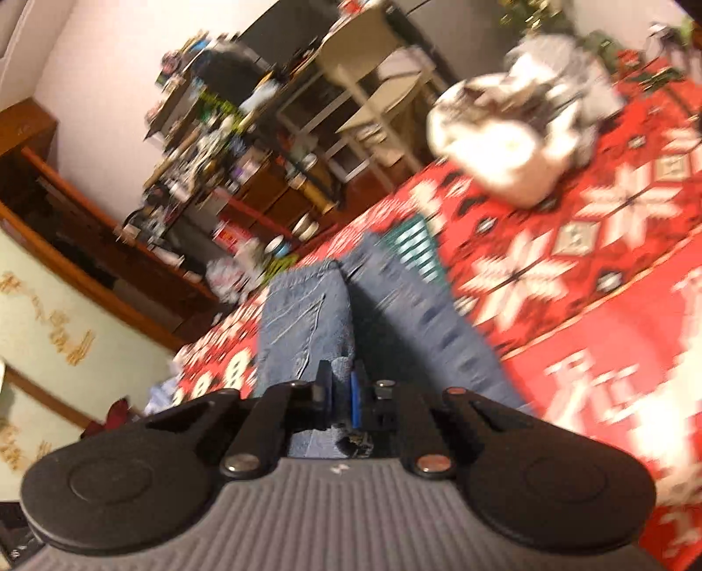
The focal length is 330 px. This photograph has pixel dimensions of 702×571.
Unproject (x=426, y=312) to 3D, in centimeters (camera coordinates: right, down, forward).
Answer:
(7.5, 2.1, 27.2)

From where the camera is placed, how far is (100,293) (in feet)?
5.361

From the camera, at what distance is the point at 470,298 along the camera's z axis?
26.1cm

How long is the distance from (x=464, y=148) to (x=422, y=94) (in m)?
1.504

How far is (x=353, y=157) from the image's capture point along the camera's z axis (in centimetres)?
196.1

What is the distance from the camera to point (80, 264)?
8.082 ft

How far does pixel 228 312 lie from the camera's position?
216.2 centimetres

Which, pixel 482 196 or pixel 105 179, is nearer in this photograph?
pixel 482 196

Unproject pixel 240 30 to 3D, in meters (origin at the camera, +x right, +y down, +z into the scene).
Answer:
(-0.596, -1.577, 1.458)

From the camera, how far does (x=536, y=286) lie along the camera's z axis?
216mm

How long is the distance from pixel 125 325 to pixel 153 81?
1651 mm

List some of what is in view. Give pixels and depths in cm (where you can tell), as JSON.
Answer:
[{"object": "jeans", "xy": [307, 325]}, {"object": "red patterned blanket", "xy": [592, 246], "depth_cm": 19.0}]

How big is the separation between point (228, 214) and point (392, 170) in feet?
3.562

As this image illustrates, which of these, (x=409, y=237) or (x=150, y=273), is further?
(x=150, y=273)

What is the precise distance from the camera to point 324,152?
75.98 inches

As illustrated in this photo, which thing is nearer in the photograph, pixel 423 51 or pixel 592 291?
pixel 592 291

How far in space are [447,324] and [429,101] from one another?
1634 mm

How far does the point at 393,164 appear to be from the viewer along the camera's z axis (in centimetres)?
171.1
